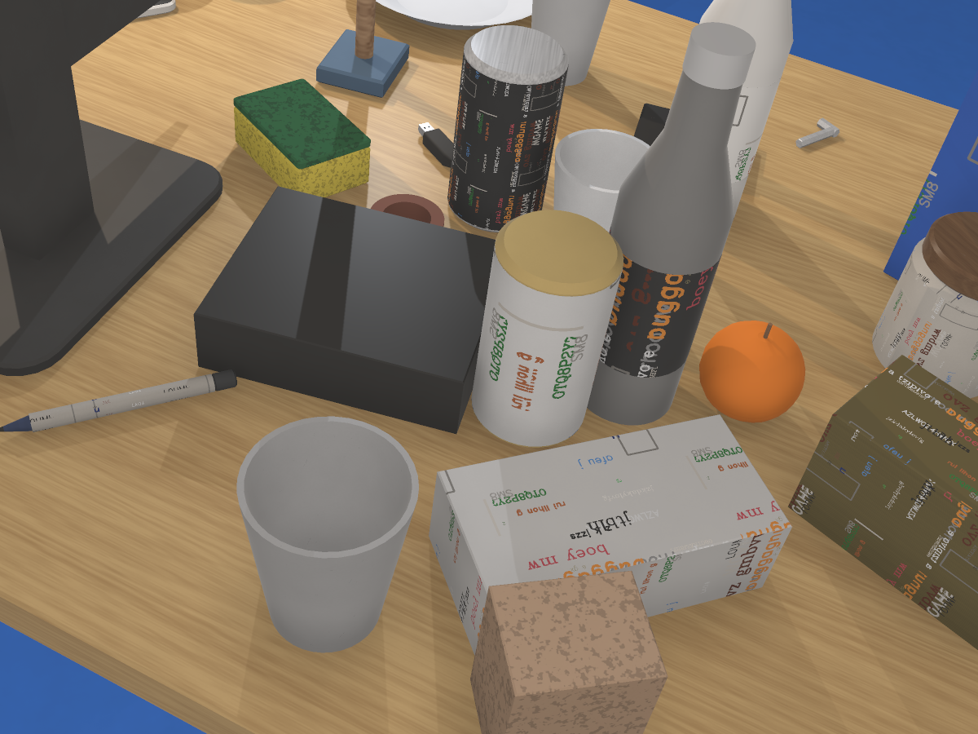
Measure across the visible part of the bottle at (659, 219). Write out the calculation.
Actual span ≈ 5.8 cm
Opposite edges: (616, 205), (725, 241)
Apparent span = √((725 - 616)² + (241 - 205)²) = 115 px
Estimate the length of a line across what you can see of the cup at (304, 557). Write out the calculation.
Actual span ≈ 10.7 cm
Opposite edges: (280, 633), (349, 419)
Apparent span = √((349 - 280)² + (633 - 419)²) = 225 px
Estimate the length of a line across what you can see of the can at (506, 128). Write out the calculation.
Actual span ≈ 6.4 cm
Opposite edges: (455, 122), (555, 135)
Apparent span = √((555 - 455)² + (135 - 122)²) = 101 px
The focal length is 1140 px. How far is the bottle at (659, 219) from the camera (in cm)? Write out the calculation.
Depth = focal length · actual span / apparent span = 1140 · 5.8 / 115 = 57.5 cm
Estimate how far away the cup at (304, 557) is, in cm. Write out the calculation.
Depth = focal length · actual span / apparent span = 1140 · 10.7 / 225 = 54.2 cm
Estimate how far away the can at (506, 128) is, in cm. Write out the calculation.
Depth = focal length · actual span / apparent span = 1140 · 6.4 / 101 = 72.2 cm
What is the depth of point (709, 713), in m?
0.538
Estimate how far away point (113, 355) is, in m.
0.655
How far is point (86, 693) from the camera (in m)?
1.444
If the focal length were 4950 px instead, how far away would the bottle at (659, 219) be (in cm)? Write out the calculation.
Depth = focal length · actual span / apparent span = 4950 · 5.8 / 115 = 249.7 cm
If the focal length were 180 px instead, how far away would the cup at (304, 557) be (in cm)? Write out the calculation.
Depth = focal length · actual span / apparent span = 180 · 10.7 / 225 = 8.6 cm
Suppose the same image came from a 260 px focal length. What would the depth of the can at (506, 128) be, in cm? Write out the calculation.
Depth = focal length · actual span / apparent span = 260 · 6.4 / 101 = 16.5 cm
